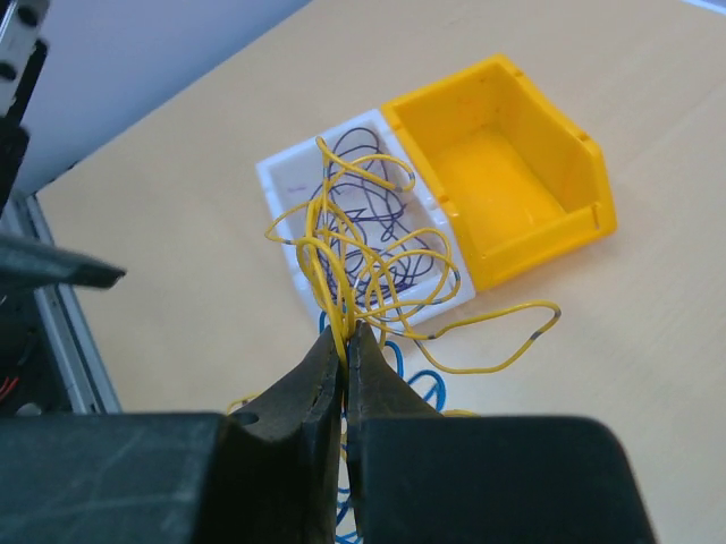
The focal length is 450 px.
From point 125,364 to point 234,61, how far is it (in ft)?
1.421

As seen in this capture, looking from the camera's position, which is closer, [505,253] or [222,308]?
[505,253]

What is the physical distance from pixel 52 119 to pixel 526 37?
2.002ft

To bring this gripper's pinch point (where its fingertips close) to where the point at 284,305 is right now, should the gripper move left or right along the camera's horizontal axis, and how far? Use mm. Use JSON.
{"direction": "left", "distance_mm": 69}

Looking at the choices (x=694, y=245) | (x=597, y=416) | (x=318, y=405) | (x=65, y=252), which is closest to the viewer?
(x=318, y=405)

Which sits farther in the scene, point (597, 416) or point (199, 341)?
point (199, 341)

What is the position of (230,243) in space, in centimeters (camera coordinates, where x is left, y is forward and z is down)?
(13.9, 46.4, -3.3)

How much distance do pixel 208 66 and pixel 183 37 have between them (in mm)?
51

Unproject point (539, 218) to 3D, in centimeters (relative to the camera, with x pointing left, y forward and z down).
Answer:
(-15.2, 38.9, -4.9)

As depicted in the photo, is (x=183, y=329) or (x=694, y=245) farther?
(x=183, y=329)

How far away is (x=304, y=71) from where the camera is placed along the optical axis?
1.869ft

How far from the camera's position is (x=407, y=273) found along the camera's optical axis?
15.17 inches

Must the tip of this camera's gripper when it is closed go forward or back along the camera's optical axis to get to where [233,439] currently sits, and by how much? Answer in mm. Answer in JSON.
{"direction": "back", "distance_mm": 115}

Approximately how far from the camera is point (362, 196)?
1.420 ft

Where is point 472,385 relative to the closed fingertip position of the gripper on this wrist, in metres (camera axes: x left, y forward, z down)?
(-0.087, 0.190, 0.065)

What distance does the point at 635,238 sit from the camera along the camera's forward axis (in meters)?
0.362

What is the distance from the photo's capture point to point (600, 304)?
344 millimetres

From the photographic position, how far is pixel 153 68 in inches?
24.58

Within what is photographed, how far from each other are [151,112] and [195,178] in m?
0.172

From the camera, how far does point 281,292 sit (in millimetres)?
421

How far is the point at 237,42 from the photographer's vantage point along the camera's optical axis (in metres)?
0.668

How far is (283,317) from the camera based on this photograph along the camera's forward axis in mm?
407

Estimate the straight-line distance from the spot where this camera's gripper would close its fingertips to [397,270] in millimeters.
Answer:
246

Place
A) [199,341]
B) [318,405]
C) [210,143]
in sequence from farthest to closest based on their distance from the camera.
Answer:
1. [210,143]
2. [199,341]
3. [318,405]

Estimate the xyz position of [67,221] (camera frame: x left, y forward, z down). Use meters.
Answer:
(0.364, 0.543, -0.065)

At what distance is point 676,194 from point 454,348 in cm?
22.9

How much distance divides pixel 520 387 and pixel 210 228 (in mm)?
346
